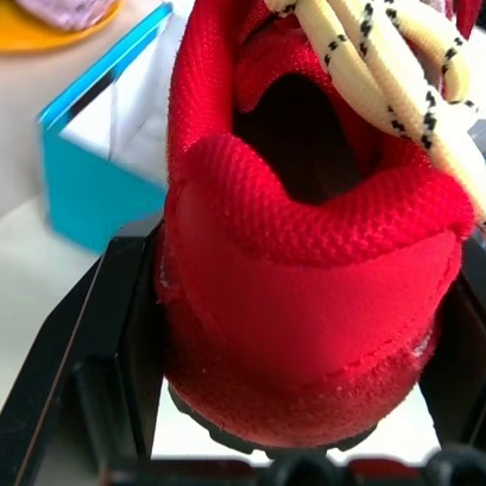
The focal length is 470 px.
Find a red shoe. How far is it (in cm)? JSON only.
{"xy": [314, 233], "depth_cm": 5.3}
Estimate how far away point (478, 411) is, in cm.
6.6
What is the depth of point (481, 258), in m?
0.075
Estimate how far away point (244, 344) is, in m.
0.061
